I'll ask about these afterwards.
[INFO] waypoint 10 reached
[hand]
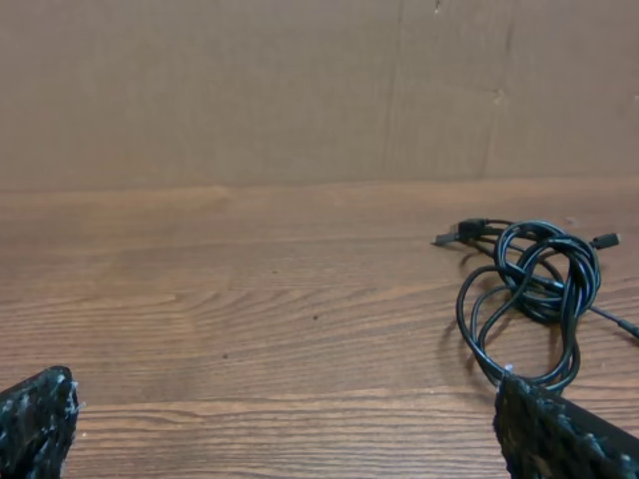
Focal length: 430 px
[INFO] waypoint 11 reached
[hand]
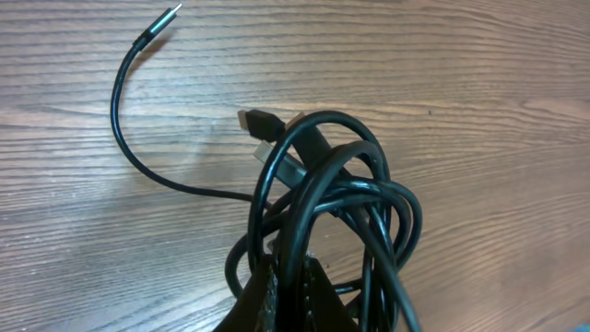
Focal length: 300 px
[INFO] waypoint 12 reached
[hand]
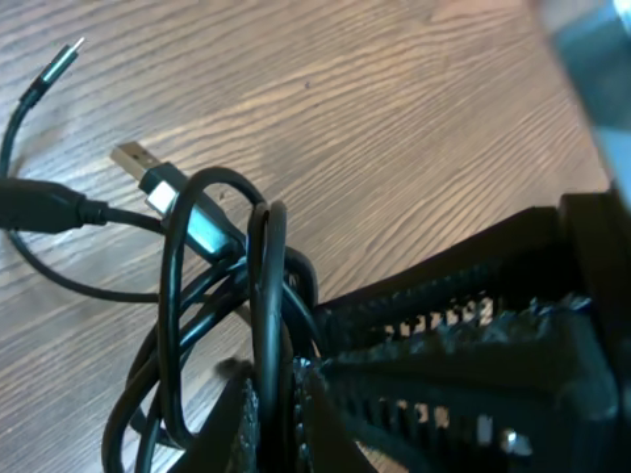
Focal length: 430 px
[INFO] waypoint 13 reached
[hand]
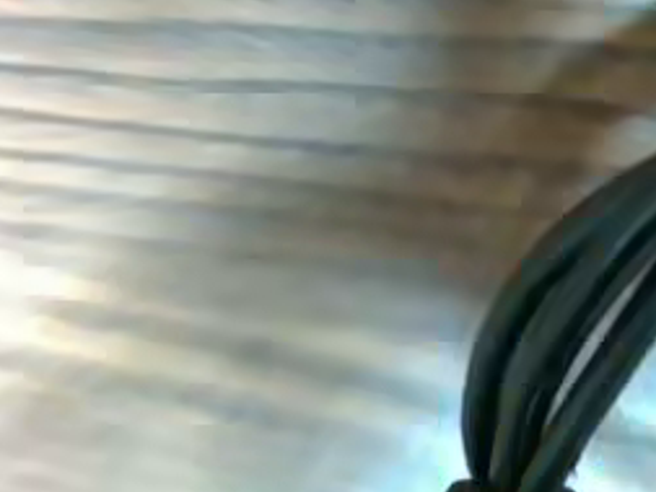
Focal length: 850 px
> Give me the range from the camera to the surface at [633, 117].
approximately 4.0 inches
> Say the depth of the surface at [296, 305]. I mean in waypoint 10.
approximately 15.1 inches
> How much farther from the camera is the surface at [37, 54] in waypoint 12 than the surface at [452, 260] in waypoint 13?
5.7 inches
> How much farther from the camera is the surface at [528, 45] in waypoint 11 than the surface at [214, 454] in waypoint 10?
7.9 inches
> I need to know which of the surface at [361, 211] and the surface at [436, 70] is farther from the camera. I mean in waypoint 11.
the surface at [436, 70]
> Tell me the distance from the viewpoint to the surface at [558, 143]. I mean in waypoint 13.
approximately 4.2 inches
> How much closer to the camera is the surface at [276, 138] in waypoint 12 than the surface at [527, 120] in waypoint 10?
10.4 inches
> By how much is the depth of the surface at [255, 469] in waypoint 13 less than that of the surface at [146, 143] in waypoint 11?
4.5 inches
